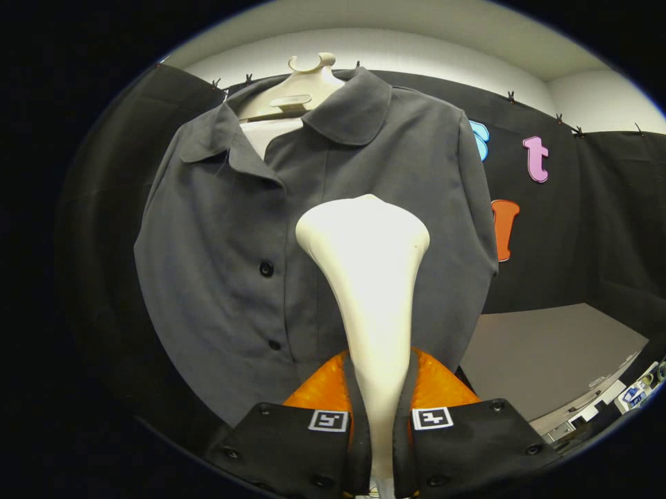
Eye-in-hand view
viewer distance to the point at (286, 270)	21.5 centimetres
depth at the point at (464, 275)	19.6 centimetres
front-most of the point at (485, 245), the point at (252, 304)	The point at (485, 245)
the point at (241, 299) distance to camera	22.9 centimetres
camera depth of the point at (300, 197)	20.5 centimetres
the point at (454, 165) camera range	19.1 centimetres
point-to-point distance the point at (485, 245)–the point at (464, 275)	4.3 centimetres
